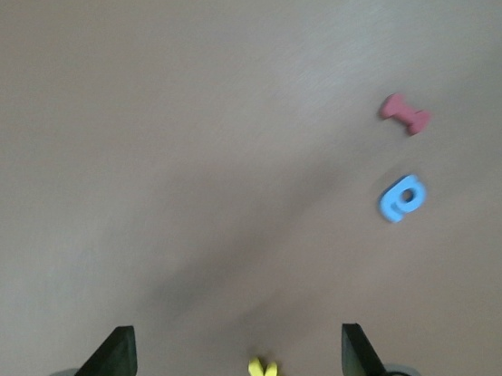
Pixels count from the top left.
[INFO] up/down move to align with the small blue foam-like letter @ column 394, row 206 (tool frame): up 46 mm
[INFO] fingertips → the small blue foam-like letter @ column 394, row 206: 156 mm
